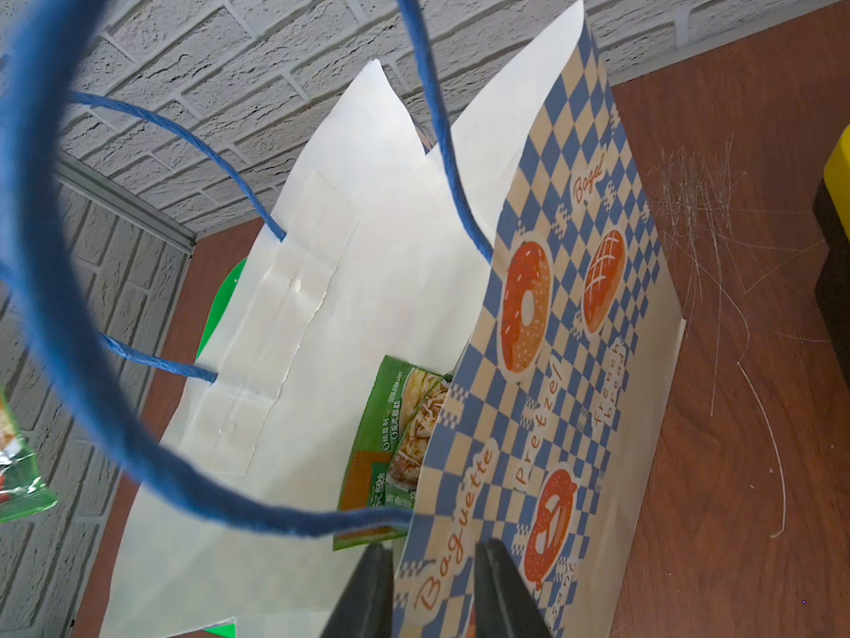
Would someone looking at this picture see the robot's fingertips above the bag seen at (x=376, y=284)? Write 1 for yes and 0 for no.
0
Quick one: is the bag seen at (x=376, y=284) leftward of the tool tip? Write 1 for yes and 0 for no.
1
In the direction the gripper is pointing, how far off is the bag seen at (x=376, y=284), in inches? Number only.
7.3
